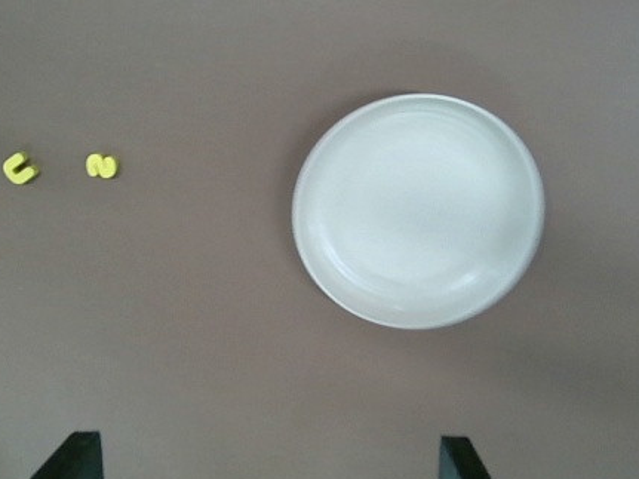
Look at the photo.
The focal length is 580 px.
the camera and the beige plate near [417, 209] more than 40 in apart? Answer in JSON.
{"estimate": false}
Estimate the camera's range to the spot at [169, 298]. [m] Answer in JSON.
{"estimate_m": 0.538}
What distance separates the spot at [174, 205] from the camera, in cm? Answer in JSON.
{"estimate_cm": 50.5}
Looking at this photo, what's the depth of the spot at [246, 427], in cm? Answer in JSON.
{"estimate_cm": 58.1}
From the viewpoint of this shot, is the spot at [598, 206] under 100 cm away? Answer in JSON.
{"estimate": true}
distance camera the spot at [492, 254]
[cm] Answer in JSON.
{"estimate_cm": 49.0}
